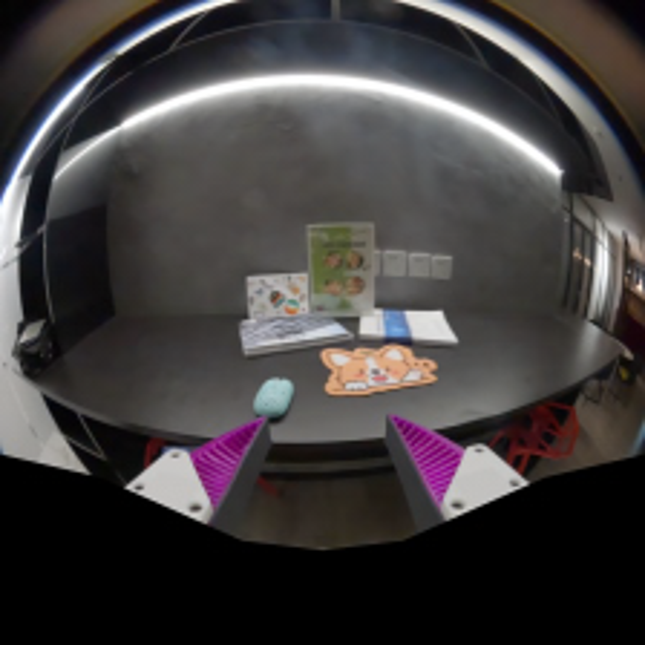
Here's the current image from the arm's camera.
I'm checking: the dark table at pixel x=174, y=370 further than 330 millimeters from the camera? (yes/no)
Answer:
Yes.
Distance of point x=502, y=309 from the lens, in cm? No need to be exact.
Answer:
Around 97 centimeters.
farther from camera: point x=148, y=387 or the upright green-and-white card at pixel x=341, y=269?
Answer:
Probably the upright green-and-white card at pixel x=341, y=269.
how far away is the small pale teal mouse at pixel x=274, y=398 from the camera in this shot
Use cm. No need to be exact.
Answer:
The depth is 42 centimeters.
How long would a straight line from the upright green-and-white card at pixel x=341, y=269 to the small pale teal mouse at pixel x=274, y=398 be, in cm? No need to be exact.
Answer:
Straight line: 51 centimeters.
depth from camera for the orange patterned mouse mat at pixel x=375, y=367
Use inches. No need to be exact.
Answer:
The depth is 23 inches.
